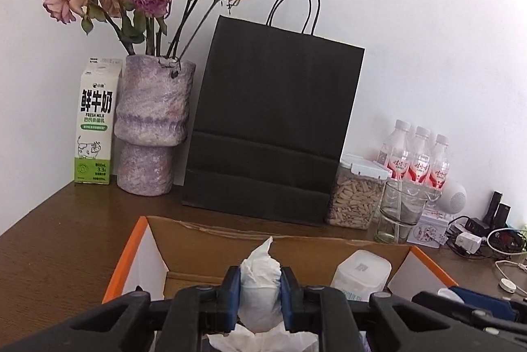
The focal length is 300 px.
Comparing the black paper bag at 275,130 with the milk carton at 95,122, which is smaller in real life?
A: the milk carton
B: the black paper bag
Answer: A
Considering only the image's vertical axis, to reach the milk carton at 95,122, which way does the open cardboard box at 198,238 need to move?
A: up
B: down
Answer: A
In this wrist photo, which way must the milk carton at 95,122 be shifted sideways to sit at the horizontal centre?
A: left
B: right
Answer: B
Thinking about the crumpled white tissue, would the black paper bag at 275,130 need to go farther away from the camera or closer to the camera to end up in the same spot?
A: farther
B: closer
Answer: B
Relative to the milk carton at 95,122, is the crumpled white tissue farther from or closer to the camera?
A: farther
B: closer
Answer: B
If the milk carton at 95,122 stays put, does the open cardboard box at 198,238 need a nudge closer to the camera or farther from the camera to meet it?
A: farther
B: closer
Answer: A
